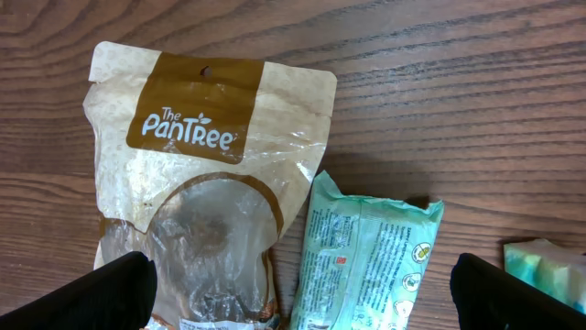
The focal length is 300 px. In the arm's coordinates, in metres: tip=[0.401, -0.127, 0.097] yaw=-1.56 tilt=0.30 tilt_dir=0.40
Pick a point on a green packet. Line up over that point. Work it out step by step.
Green packet: at (369, 233)
Going straight down, the gripper lands at: (308, 198)
Gap right in the picture ≈ 0.035 m
Gap up in the picture ≈ -0.017 m
Picture right, in the arm's axes = (cos(yaw), sin(yaw)) = (cos(-1.56), sin(-1.56)) = (0.011, -1.000)
Picture up, in the arm's axes = (-sin(yaw), cos(yaw)) = (1.000, 0.011)
Move = gap right · picture right + gap up · picture up = 0.035 · (0.011, -1.000) + (-0.017) · (1.000, 0.011) = (-0.017, -0.035) m
New position = tip + move = (0.401, -0.127) + (-0.017, -0.035) = (0.384, -0.162) m
Distance to move = √((-0.017)² + (-0.035)²) = 0.039 m
Lined up to begin with (within 0.02 m)? 0.039 ≥ 0.02, so no
